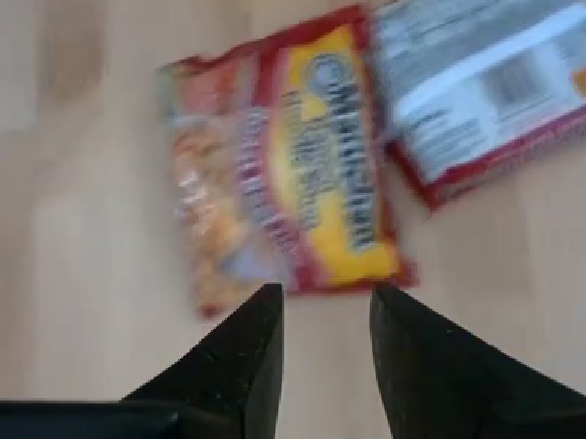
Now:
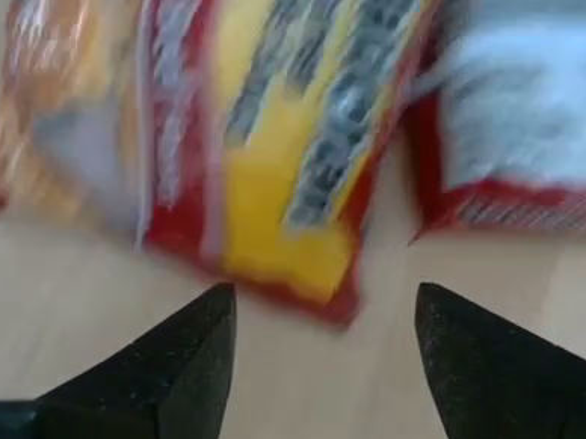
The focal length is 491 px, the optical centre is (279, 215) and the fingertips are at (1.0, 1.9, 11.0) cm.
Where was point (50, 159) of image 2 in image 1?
[235, 278]
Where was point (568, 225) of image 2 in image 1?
[511, 164]
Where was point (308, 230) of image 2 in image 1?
[365, 248]
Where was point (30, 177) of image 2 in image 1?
[229, 291]
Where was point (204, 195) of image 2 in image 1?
[311, 260]
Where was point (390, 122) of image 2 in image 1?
[380, 167]
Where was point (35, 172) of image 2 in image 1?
[230, 288]
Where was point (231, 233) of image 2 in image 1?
[329, 269]
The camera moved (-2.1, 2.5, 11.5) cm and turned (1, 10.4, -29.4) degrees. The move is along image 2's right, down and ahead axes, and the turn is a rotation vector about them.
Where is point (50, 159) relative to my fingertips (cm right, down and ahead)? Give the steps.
Same point in image 1: (235, 278)
Lens distortion: small
Without the rotation = (235, 278) rotated by (-1, -10.4, 29.4) degrees = (117, 235)
Shift in y = 235 - 159 = 76 px
Pixels from centre = 235 - 215 = 20 px
Depth = (focal length · move down - pixels from centre · move ahead) / shift = (491 · 2.5 - 20 · 11.5) / 76 = (1227.5 - 230) / 76 = 997.5 / 76 = 13.1 cm
Right of the camera = (x - centre x) · depth / focal length = (50 - 279) · 13.1 / 491 = -6.1 cm
Down from the camera = (y - centre y) · depth / focal length = (159 - 215) · 13.1 / 491 = -1.5 cm
Offset = (right, down, depth) - fingertips = (-6.1, -1.5, 13.1) - (1.0, 1.9, 11.0) = (-7.1, -3.4, 2.1) cm
Would closing now pinch that exact spot? no
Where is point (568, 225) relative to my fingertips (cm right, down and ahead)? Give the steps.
Same point in image 1: (511, 164)
Lens distortion: small
Without the rotation = (511, 164) rotated by (-1, -10.4, 29.4) degrees = (406, 266)
Shift in x = 406 - 568 = -162 px
Pixels from centre = 406 - 279 = 127 px
Depth = (focal length · move right - pixels from centre · move ahead) / shift = (491 · (-2.1) - 127 · 11.5) / (-162) = (-1031.1 - 1460.5) / (-162) = -2491.6 / (-162) = 15.4 cm
Right of the camera = (x - centre x) · depth / focal length = (568 - 279) · 15.4 / 491 = 9.1 cm
Down from the camera = (y - centre y) · depth / focal length = (225 - 215) · 15.4 / 491 = 0.3 cm
Offset = (right, down, depth) - fingertips = (9.1, 0.3, 15.4) - (1.0, 1.9, 11.0) = (8.1, -1.6, 4.4) cm
Would closing now pinch that exact spot? no
